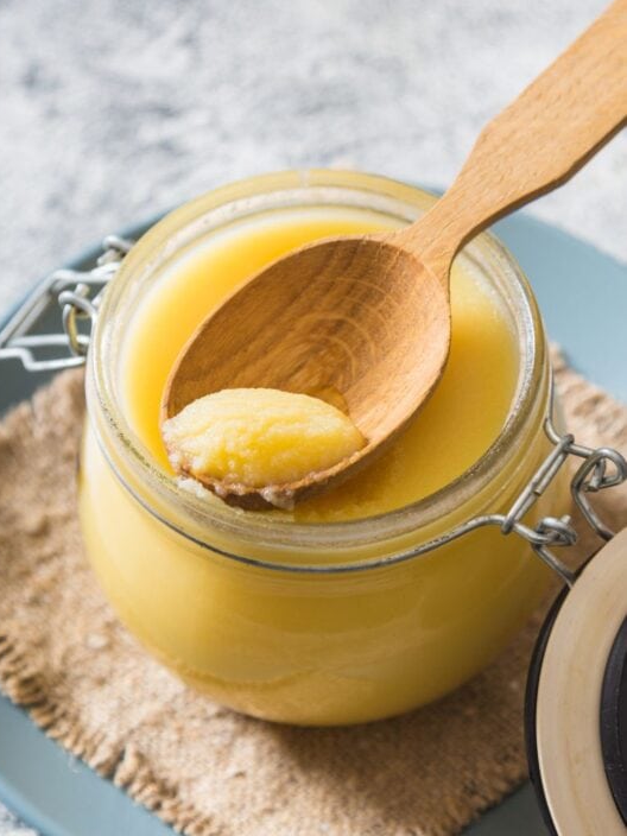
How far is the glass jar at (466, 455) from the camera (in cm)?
52.7
